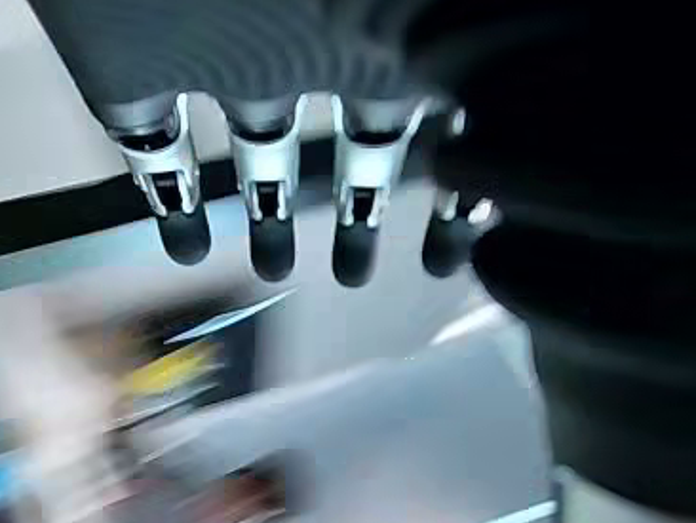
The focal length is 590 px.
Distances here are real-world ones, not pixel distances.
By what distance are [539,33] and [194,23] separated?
0.122ft

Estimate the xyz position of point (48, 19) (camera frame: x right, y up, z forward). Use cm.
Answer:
(-3.3, 2.6, 7.2)

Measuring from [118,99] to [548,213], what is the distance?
60 mm

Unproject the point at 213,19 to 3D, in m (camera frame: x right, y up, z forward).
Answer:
(-0.015, 0.026, 0.071)

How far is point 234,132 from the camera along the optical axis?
16.9 cm

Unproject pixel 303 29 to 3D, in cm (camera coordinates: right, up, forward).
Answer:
(-0.5, 2.5, 7.1)

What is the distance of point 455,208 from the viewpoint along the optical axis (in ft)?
0.684

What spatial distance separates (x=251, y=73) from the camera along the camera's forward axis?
8.1 cm

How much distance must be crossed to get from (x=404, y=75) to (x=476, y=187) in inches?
0.92

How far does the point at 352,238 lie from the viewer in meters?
0.216

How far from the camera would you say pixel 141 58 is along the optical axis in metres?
0.076

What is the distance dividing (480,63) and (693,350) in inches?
1.43

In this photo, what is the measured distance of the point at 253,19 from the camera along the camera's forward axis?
0.230 ft

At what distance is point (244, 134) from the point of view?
16.5cm

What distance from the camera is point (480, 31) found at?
6.2 cm

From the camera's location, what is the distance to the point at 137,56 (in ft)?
0.249
